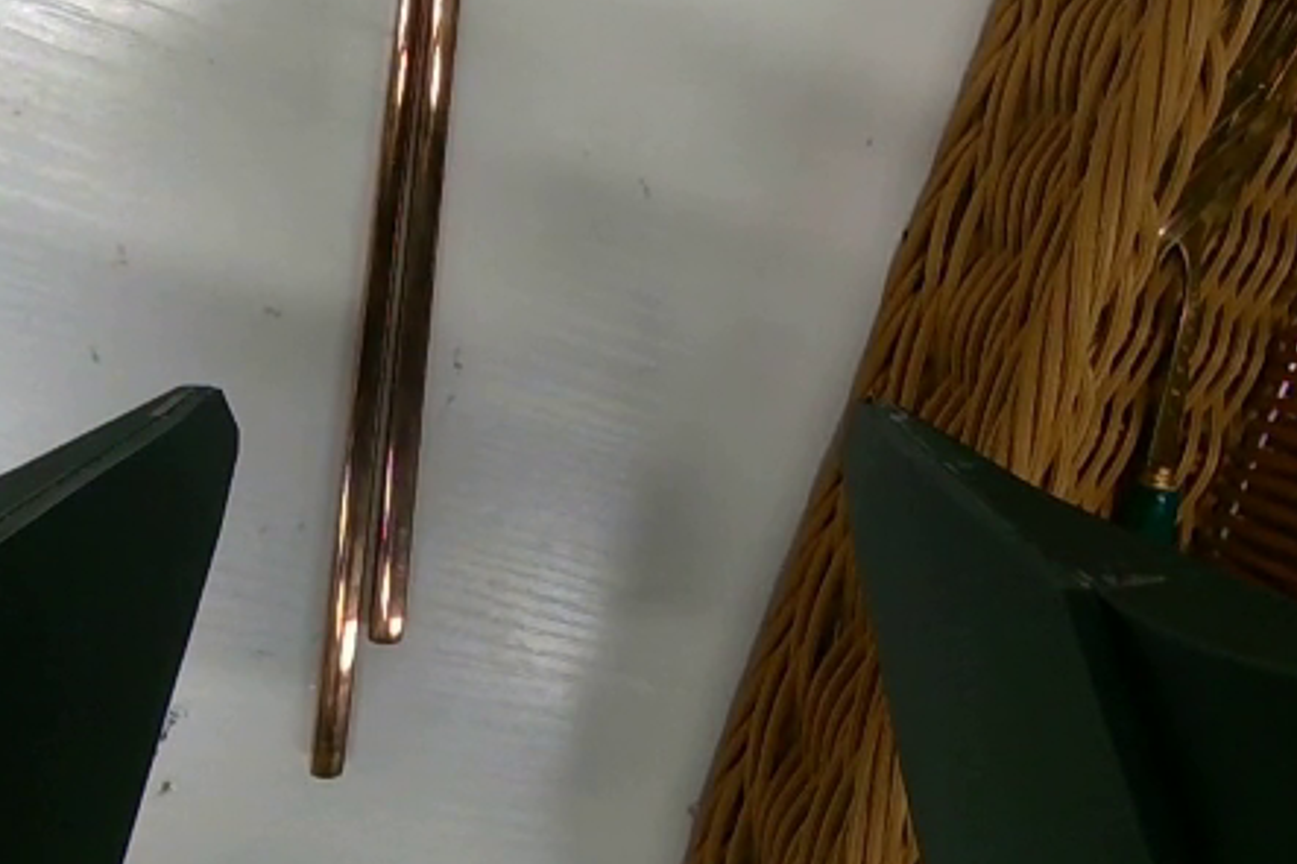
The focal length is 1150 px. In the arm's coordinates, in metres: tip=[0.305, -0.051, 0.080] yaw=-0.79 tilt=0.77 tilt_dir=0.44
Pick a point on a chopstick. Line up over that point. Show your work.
Chopstick: pixel (402, 253)
Spot straight below the gripper: (430, 324)
Error right in the picture ≈ -0.005 m
Error up in the picture ≈ 0.013 m
Picture right, in the arm's axes = (cos(yaw), sin(yaw)) = (cos(-0.79), sin(-0.79)) = (0.704, -0.710)
Picture up, in the arm's axes = (-sin(yaw), cos(yaw)) = (0.710, 0.704)
Move = error right * picture right + error up * picture up = -0.005 * (0.704, -0.710) + 0.013 * (0.710, 0.704) = (0.006, 0.013) m
New position = tip + move = (0.305, -0.051) + (0.006, 0.013) = (0.311, -0.038) m
Length of the move = sqrt(0.006^2 + 0.013^2) = 0.014 m
Lined up before the move (within 0.02 m)? 0.014 < 0.02, so yes
